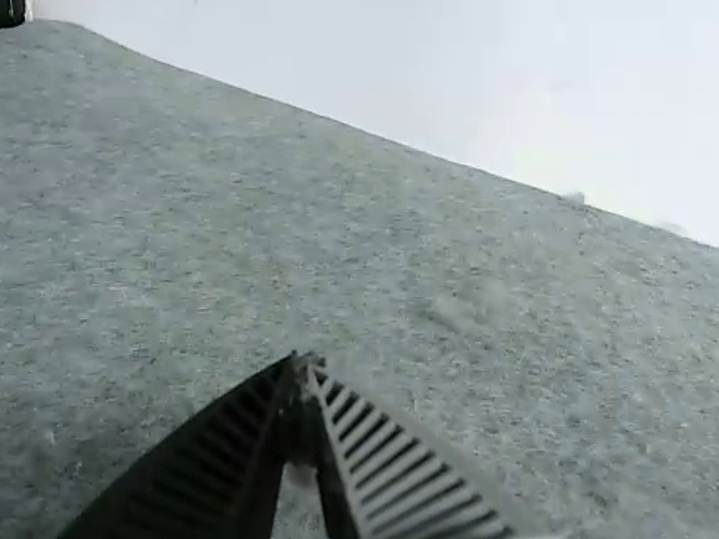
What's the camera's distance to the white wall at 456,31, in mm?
That's 420mm.
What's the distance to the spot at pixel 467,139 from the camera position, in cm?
45.3cm.
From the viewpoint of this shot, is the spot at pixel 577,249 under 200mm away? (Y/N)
N
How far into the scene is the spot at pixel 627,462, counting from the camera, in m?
Depth: 0.272m.
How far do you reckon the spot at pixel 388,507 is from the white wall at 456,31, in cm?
It comes to 38.1cm.
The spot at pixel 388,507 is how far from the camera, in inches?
3.6in.
